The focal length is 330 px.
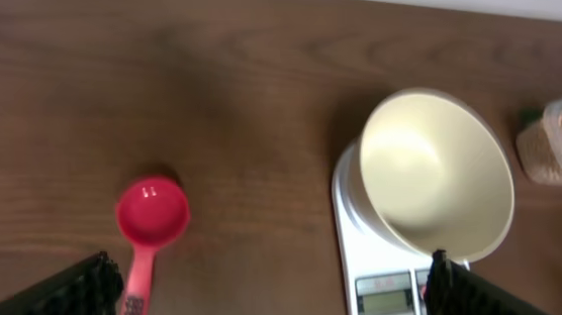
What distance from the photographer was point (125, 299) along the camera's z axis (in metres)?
0.306

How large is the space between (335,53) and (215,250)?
0.312 metres

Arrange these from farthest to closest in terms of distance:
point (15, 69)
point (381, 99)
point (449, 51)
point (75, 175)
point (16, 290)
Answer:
point (449, 51) → point (381, 99) → point (15, 69) → point (75, 175) → point (16, 290)

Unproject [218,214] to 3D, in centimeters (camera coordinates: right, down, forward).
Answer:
(-6.7, 6.2, 35.3)

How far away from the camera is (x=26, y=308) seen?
6.1 cm

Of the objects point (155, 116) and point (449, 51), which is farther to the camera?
point (449, 51)

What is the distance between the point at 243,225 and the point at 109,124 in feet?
0.606

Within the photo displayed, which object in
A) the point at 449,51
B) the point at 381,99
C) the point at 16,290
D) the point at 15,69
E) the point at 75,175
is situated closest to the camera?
the point at 16,290

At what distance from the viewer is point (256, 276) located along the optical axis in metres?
0.340

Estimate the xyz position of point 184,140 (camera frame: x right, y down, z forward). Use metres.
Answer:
(-0.110, -0.019, 0.372)

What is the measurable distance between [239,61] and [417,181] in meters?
0.266

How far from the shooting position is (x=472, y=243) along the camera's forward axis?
31.0 cm

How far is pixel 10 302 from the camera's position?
0.063m

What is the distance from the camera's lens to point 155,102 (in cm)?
37.9

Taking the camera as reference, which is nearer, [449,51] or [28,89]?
[28,89]

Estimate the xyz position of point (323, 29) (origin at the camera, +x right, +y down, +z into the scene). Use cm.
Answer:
(6.2, -18.6, 47.8)

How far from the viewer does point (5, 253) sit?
0.295m

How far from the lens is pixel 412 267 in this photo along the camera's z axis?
1.186 ft

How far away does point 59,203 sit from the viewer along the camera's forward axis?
319 mm

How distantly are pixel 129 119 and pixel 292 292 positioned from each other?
260 mm

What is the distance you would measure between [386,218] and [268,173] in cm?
13.9

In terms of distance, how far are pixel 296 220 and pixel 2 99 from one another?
1.121 ft

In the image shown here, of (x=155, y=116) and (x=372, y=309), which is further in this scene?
(x=155, y=116)
